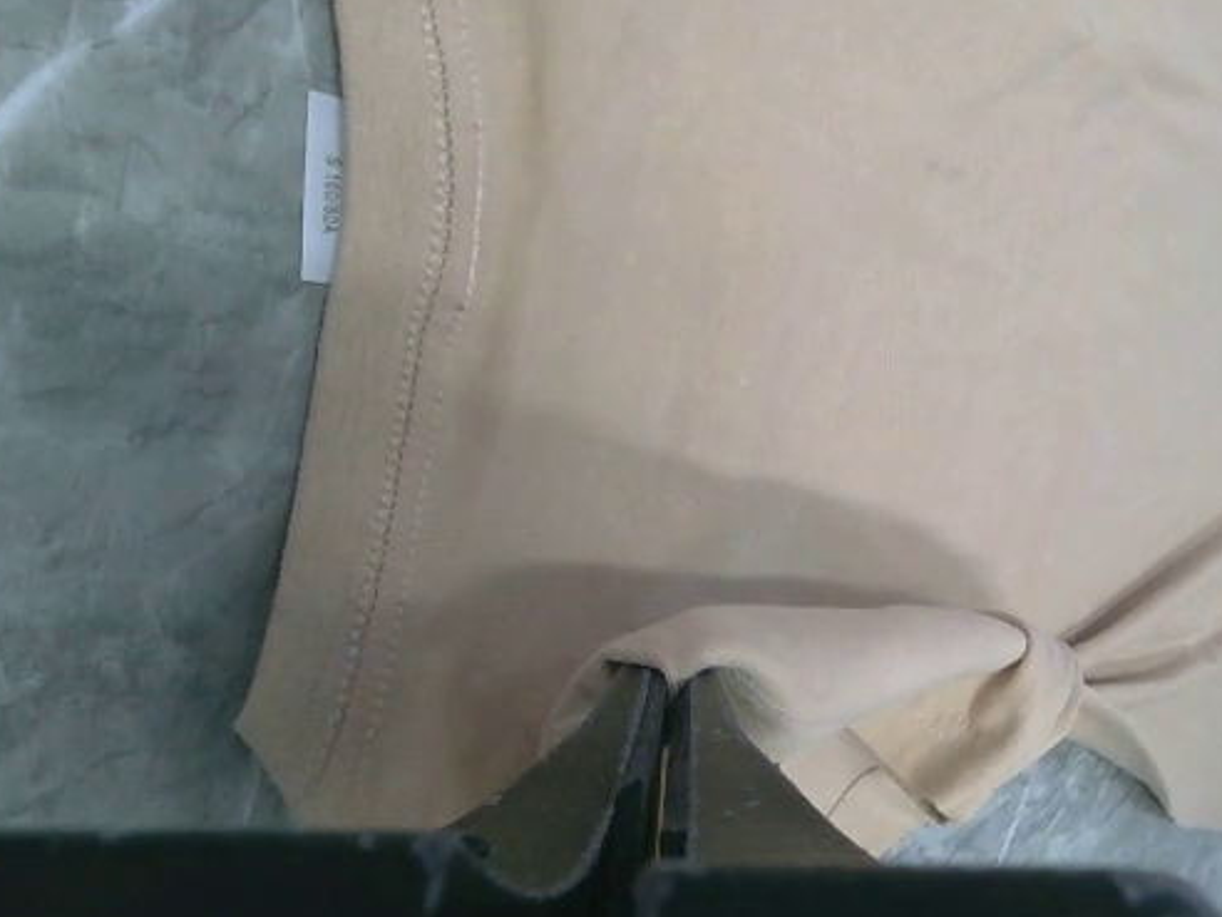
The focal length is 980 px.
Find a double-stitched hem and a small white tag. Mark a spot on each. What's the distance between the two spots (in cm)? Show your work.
Double-stitched hem: at (411, 401), depth ≈ 17.9 cm
Small white tag: at (324, 187), depth ≈ 16.2 cm
Difference across the image ≈ 3.5 cm
Depth difference = 17.9 - 16.2 = 1.7 cm
Distance = √(difference across the image² + depth difference²) = √(3.5² + 1.7²) = 3.9 cm
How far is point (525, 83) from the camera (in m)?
0.182
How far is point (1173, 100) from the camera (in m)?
0.351
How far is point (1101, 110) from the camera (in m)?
0.319
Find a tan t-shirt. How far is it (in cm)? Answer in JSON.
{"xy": [870, 326], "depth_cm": 26.2}
